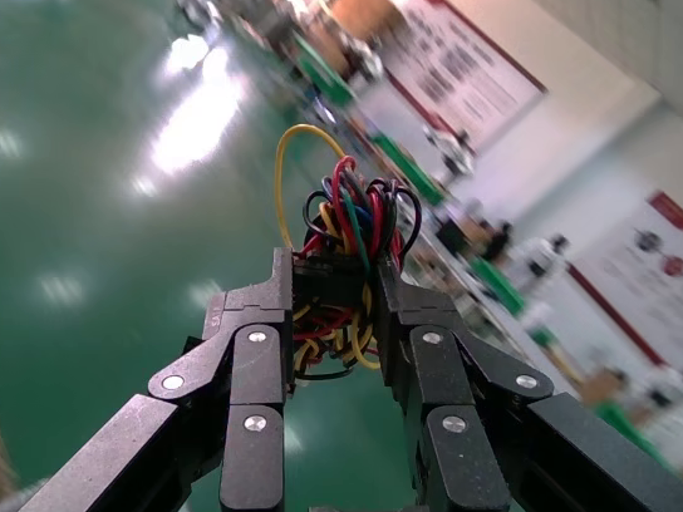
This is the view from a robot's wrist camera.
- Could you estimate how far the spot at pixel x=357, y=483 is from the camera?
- 193.0 cm
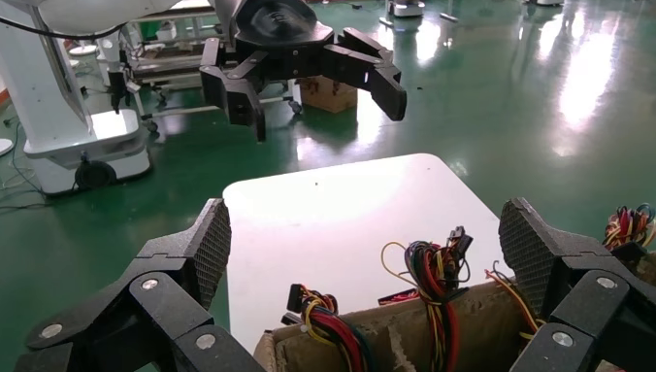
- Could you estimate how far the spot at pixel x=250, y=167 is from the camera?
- 204.2 cm
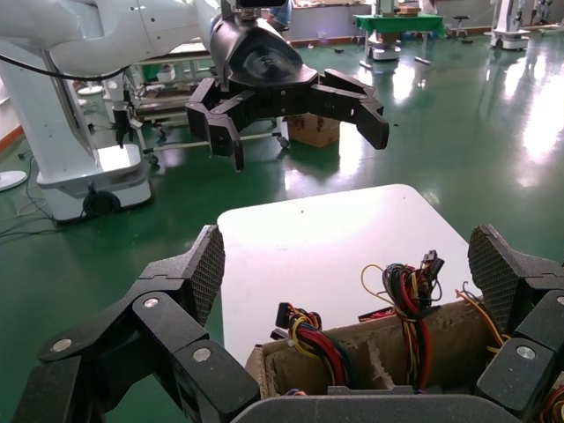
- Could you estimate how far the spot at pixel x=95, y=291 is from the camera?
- 151.5 cm
